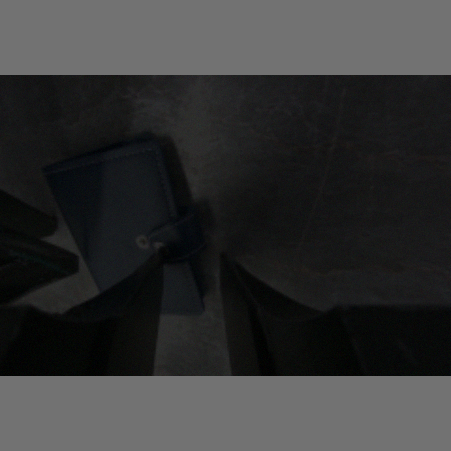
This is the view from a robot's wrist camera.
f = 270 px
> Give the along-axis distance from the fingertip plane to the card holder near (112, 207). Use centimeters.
2.4 cm
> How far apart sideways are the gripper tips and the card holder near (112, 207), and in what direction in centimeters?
Left 4.5 cm
